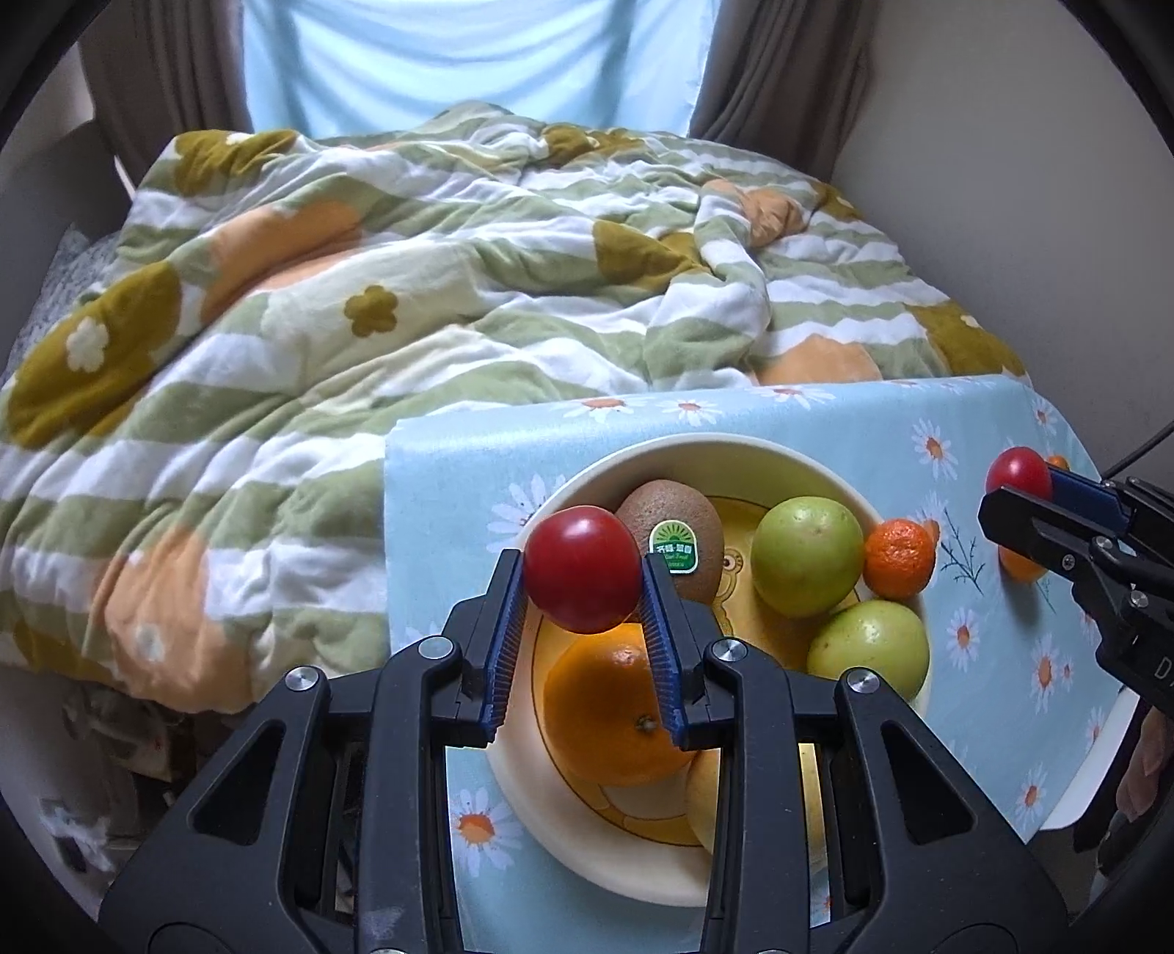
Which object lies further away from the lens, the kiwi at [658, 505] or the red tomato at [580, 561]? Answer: kiwi
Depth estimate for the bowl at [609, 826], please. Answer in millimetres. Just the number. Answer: 125
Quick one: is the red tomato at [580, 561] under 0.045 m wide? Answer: yes
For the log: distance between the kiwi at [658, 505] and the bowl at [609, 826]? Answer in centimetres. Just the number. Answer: 12.9
